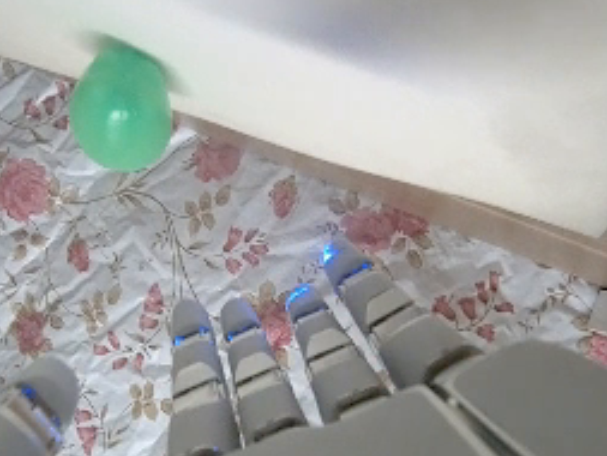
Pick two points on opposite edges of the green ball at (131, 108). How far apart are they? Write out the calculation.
Physical size ≈ 6.3 cm
Edges: (74, 93), (172, 119)
Apparent size = √((172 - 74)² + (119 - 93)²) = 101 px
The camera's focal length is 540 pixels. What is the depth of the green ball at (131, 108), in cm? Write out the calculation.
Distance from the camera = focal length · physical size / apparent size = 540 · 6.3 / 101 = 33.7 cm
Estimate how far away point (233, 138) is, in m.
0.62
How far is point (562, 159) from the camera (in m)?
0.24
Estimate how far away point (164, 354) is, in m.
0.66
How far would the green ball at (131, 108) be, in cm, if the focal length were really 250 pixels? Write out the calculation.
Distance from the camera = focal length · physical size / apparent size = 250 · 6.3 / 101 = 15.6 cm
